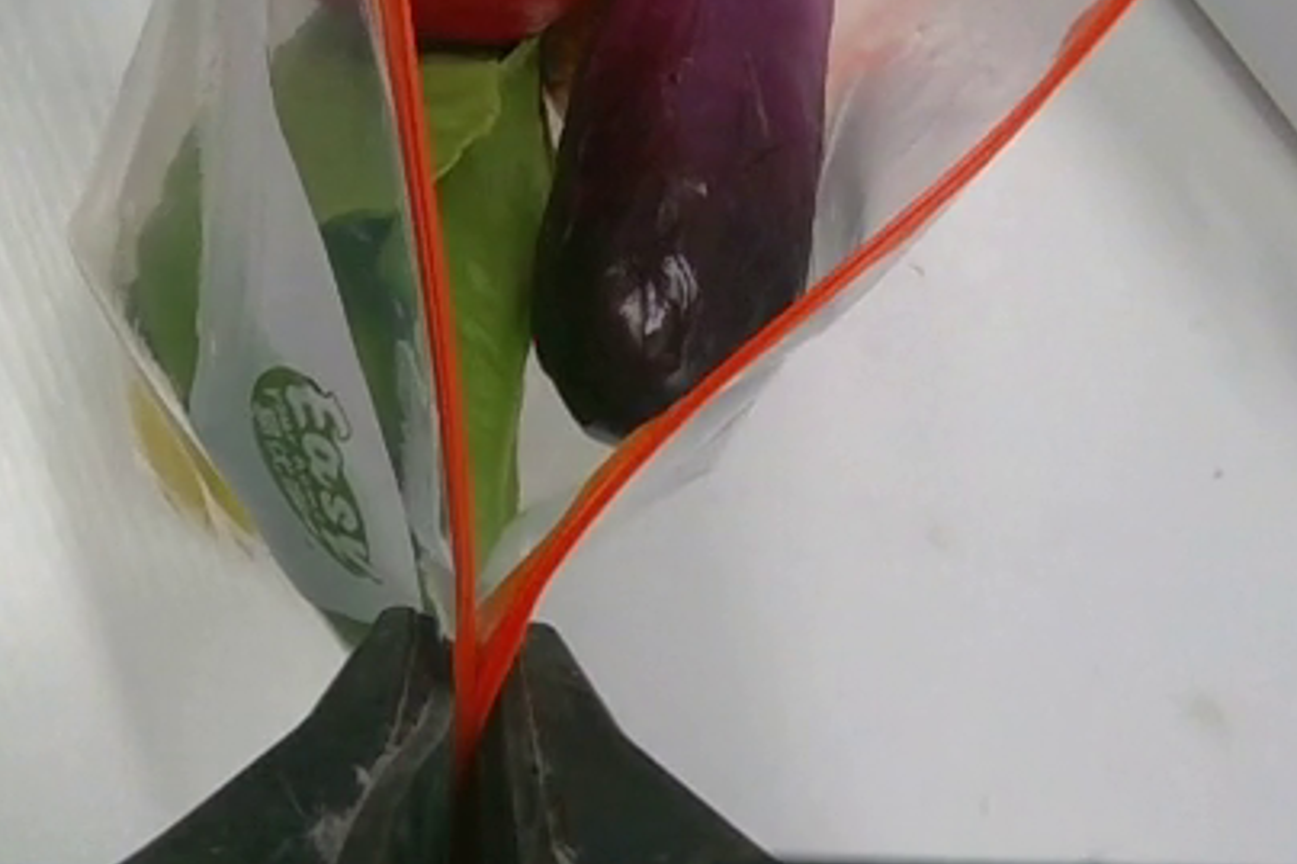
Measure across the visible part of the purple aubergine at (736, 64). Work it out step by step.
Physical span ≈ 3.5 cm
Edge pixels: (592, 47), (822, 75)
Span in pixels = √((822 - 592)² + (75 - 47)²) = 232 px
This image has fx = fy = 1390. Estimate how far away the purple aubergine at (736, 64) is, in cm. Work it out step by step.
Depth = focal length × physical span / span in pixels = 1390 × 3.5 / 232 = 21.0 cm
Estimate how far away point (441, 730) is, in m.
0.102
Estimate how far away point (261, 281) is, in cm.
16.9
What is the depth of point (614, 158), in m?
0.205
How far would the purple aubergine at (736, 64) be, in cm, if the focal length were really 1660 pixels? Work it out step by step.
Depth = focal length × physical span / span in pixels = 1660 × 3.5 / 232 = 25.0 cm
